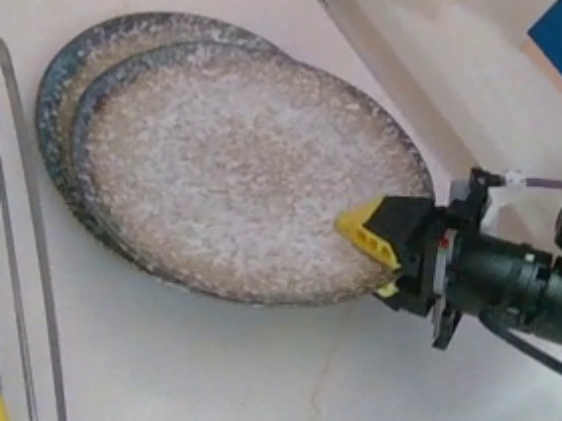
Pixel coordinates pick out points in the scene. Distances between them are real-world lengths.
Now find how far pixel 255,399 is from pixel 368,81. 0.37 meters
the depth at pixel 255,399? 0.55 meters
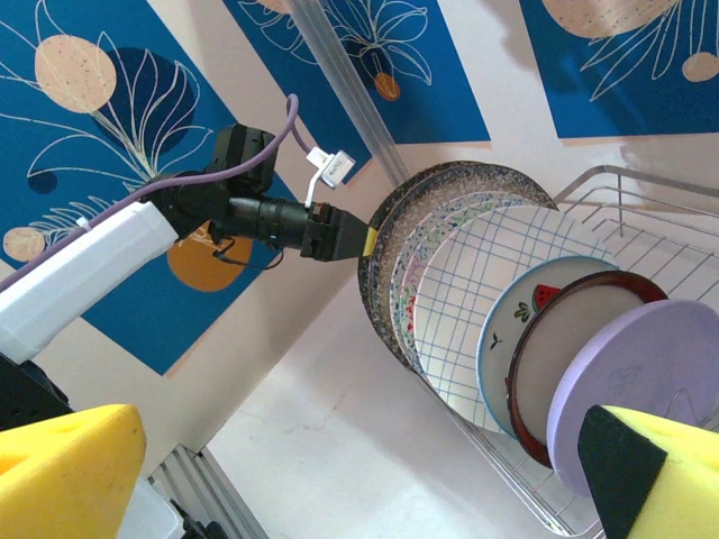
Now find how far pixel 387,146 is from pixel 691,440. 0.95 meters
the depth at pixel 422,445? 0.58 meters
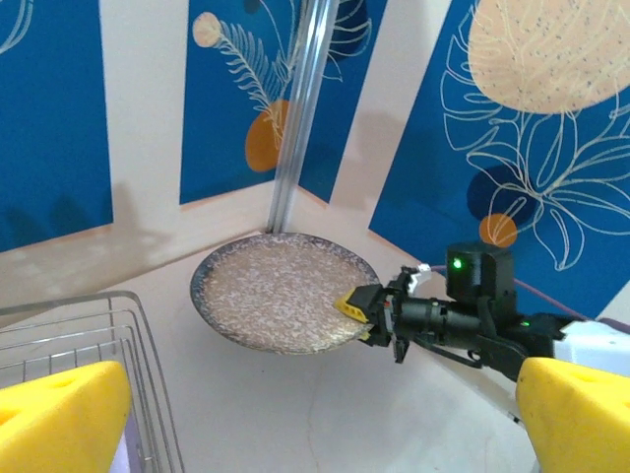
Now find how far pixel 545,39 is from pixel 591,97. 0.10 meters
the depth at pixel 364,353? 0.70 meters
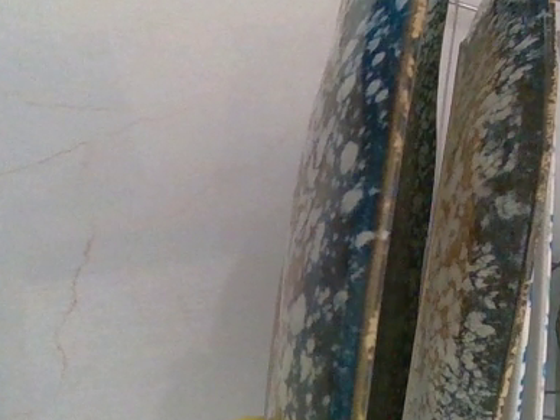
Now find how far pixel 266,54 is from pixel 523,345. 0.33 meters
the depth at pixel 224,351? 0.37 meters
